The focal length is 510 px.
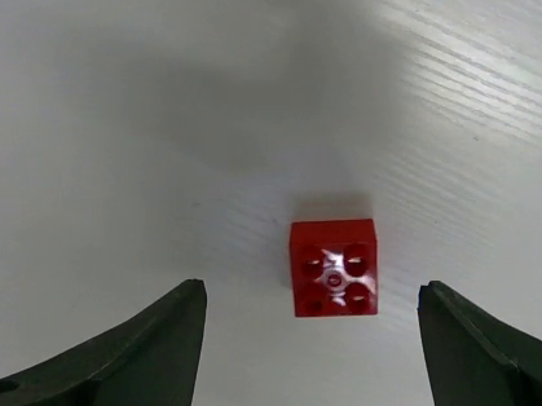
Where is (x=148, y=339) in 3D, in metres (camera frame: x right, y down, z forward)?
(-0.024, 0.027, 0.101)

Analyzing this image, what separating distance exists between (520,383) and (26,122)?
0.18 m

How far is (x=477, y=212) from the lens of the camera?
0.608ft

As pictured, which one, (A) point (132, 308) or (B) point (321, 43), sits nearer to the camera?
(B) point (321, 43)

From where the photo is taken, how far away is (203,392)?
0.754 ft

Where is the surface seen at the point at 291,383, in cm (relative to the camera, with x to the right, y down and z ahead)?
(0.9, 8.0, 22.4)

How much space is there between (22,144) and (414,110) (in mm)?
141

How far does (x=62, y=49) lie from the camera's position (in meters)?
0.18

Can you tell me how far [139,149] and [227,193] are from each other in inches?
1.38

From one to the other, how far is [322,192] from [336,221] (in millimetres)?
12

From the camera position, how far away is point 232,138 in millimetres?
184

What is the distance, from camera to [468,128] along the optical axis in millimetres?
174

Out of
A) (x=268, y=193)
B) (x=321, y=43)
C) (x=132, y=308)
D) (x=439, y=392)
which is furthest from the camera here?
(x=132, y=308)

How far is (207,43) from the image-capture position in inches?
6.80

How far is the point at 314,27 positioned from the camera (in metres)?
0.17

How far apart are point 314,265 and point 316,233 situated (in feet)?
0.04

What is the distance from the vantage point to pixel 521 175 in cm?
17.8

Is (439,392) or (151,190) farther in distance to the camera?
(151,190)

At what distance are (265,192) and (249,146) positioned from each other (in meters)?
0.02

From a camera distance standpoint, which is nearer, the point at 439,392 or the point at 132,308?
the point at 439,392

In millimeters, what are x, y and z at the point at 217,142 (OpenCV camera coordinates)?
(-19, -21, 185)

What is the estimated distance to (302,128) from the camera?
7.09 inches

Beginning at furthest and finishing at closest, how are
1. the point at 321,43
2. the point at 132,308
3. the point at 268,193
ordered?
the point at 132,308 > the point at 268,193 > the point at 321,43
